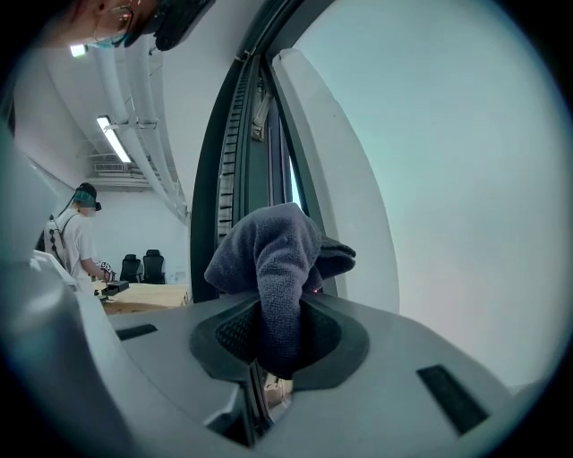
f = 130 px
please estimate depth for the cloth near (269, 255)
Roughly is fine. 4 inches
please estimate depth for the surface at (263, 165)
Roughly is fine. 8 inches
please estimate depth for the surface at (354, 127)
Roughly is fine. 6 inches
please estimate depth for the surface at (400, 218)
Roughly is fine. 5 inches
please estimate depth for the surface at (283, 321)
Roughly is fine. 3 inches
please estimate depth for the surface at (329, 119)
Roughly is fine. 7 inches
